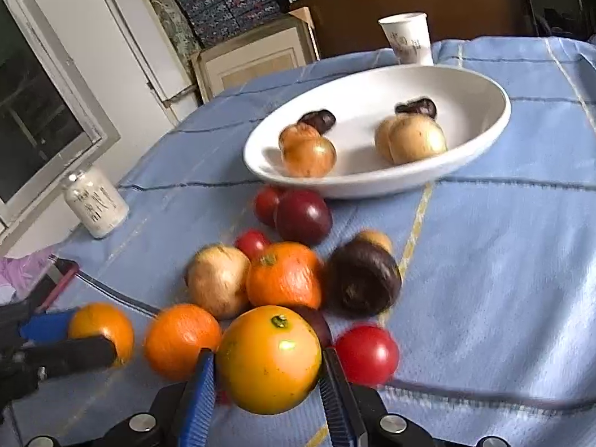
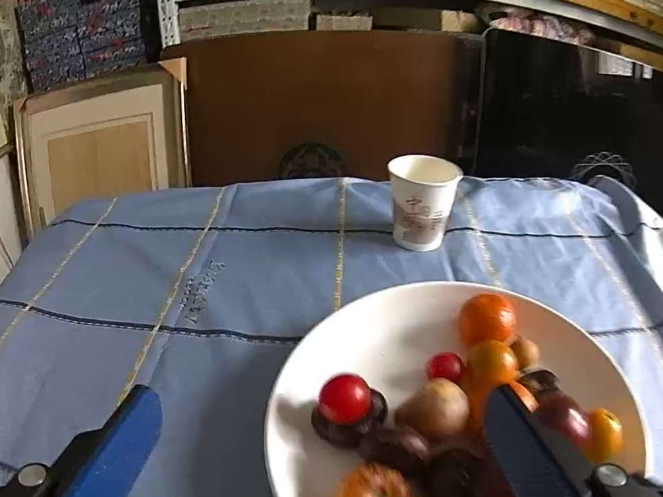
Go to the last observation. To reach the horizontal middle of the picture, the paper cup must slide left.
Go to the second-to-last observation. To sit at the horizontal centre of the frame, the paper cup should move left.
